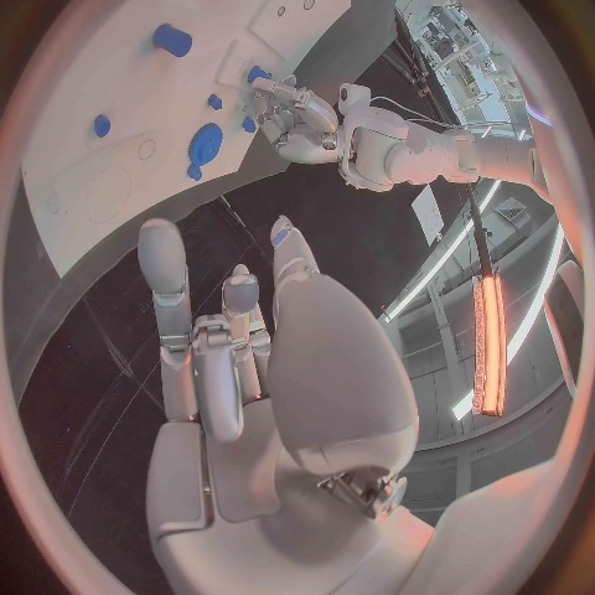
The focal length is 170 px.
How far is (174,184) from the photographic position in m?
0.212

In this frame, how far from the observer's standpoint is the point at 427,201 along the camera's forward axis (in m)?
0.889

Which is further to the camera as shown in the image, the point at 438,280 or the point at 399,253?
the point at 438,280

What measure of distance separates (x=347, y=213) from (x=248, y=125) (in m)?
0.834

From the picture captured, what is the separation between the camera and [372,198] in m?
0.916

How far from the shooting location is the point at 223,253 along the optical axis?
838mm

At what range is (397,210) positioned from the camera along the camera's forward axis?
3.032 feet

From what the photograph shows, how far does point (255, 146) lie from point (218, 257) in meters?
0.561

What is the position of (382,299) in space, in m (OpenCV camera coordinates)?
(0.642, 0.015, 1.082)

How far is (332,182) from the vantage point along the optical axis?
89.9 centimetres

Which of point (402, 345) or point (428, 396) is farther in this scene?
point (402, 345)

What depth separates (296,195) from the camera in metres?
0.920

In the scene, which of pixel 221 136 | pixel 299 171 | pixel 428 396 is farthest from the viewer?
pixel 428 396

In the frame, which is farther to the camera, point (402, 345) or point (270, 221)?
point (402, 345)

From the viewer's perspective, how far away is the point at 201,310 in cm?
70.9

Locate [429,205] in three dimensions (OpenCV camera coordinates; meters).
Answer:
(0.992, -0.528, 0.894)

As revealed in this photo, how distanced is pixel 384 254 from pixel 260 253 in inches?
31.84

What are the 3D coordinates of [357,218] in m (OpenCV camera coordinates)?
(0.411, -0.388, 0.952)

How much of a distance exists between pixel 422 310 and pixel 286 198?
3176mm

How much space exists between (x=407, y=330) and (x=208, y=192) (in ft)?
11.676

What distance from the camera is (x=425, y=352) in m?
2.359

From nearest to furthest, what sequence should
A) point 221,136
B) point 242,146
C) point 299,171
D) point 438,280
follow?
point 221,136 → point 242,146 → point 299,171 → point 438,280

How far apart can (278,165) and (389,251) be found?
83.3 centimetres
